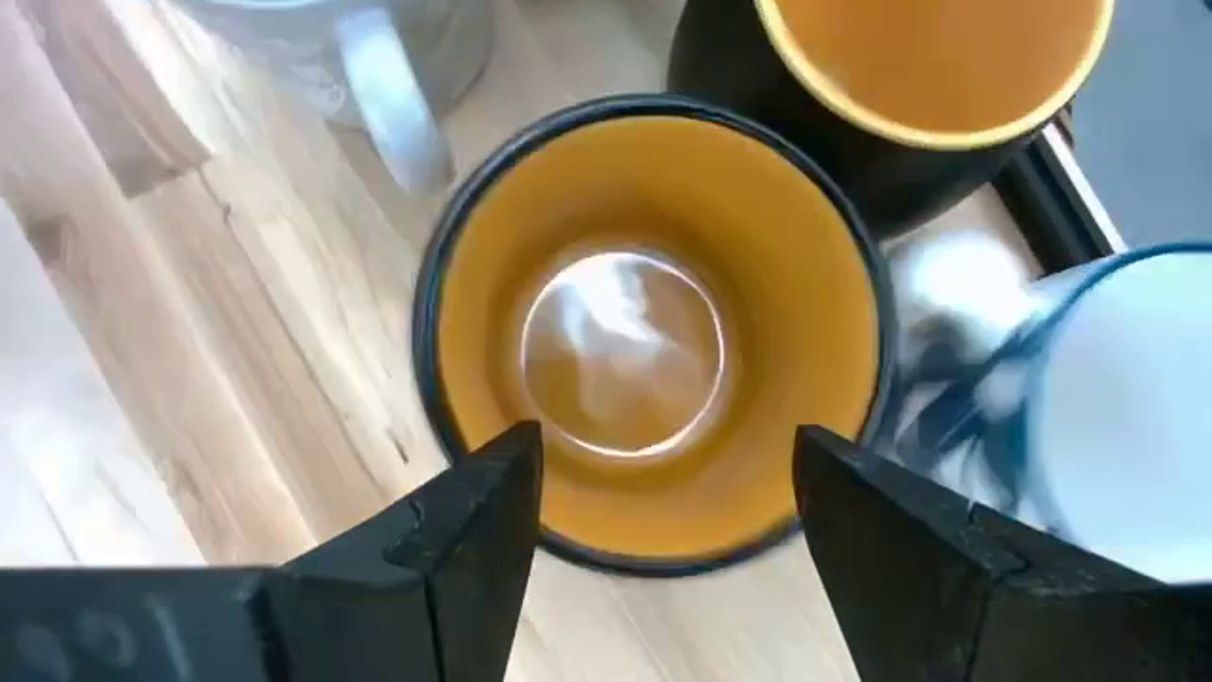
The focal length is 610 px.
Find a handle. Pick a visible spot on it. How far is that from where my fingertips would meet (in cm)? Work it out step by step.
Where the fingertips would meet: at (674, 448), depth ≈ 10.9 cm
Handle: at (398, 116), depth ≈ 14.2 cm
Ahead = object depth - fingertip depth = 14.2 - 10.9 = 3.3 cm
Right of the fingertips ≈ -6.1 cm
Down from the fingertips ≈ -7.2 cm
Total distance = √(ahead² + right² + down²) = √(3.3² + (-6.1)² + (-7.2)²) = 10.0 cm
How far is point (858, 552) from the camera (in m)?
0.081
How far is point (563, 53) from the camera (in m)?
0.233
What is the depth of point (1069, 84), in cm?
12.9
